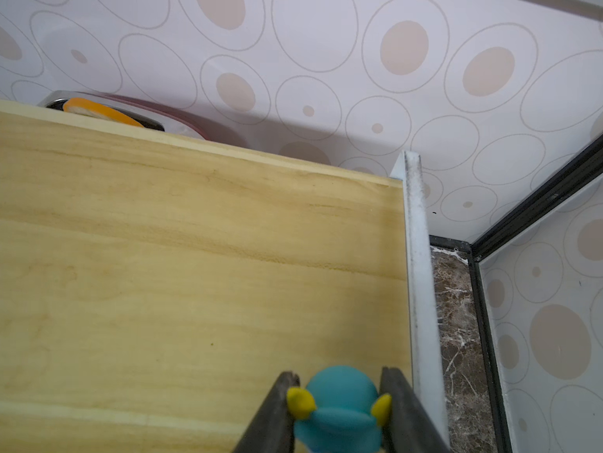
The distance from the fingertips to the blue figurine is 20 millimeters.
